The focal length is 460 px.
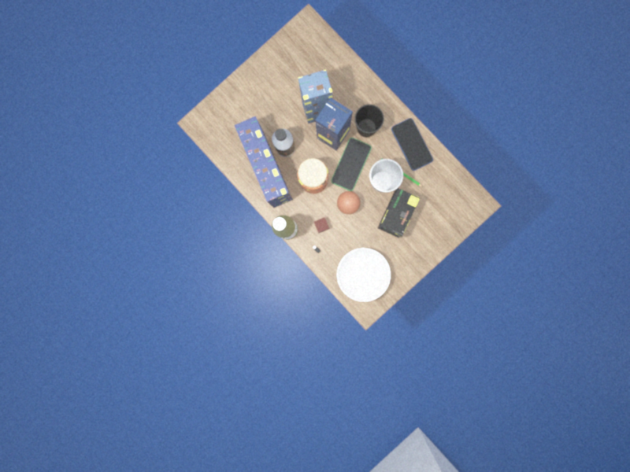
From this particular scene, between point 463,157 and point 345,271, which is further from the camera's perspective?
point 463,157

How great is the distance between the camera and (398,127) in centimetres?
132.5

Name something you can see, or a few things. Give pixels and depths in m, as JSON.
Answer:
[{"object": "cup", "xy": [368, 119], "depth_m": 1.333}, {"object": "box", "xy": [314, 94], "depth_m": 1.136}, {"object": "bottle", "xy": [283, 142], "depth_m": 1.214}]

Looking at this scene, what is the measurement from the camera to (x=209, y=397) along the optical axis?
2.003 metres

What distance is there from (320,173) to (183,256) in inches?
41.35

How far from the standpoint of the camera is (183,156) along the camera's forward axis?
205.6 centimetres

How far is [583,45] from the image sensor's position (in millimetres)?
2024

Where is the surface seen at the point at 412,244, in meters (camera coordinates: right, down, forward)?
(0.281, 0.024, 1.316)

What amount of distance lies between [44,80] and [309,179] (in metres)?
1.611

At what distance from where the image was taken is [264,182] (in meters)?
1.183

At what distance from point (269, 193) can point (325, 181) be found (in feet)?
0.520

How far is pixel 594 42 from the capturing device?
2.023 metres

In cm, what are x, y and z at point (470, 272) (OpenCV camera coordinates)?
(68.0, 16.0, 199.3)

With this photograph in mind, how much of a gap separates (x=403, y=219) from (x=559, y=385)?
1.280 meters

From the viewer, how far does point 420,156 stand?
51.94 inches

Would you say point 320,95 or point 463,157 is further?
point 463,157

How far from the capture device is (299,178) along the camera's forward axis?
3.993 ft

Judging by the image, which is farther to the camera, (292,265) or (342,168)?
(292,265)
